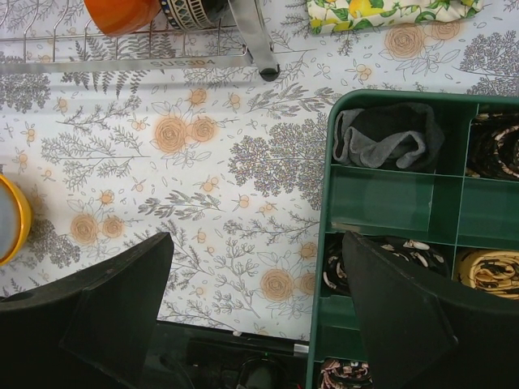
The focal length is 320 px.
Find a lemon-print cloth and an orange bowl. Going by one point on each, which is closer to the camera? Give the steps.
Lemon-print cloth: at (330, 15), depth ~ 31.9 cm
Orange bowl: at (117, 18), depth ~ 28.0 cm
Compare the depths: 28.0 < 31.9
Closer to the camera: orange bowl
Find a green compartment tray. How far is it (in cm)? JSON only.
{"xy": [449, 210], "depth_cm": 29.0}
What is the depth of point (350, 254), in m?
0.136
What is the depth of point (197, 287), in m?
0.393
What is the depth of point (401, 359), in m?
0.087
